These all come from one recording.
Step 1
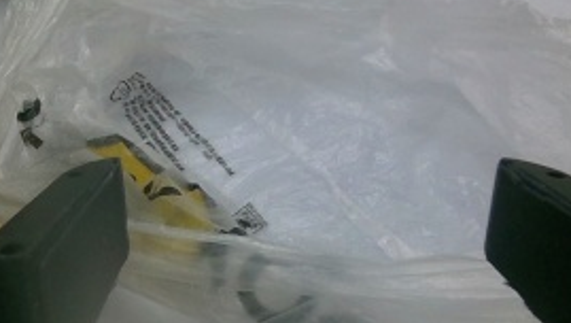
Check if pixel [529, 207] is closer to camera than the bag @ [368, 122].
Yes.
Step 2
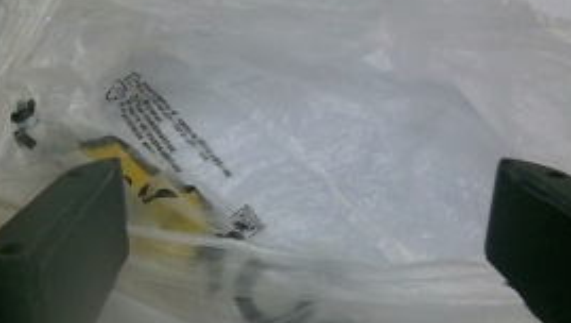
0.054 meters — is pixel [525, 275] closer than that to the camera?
No.
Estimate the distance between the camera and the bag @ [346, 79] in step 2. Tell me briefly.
It's 0.284 meters away.
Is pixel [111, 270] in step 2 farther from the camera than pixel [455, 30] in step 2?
No.
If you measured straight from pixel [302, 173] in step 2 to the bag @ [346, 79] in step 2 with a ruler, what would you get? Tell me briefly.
approx 0.082 meters
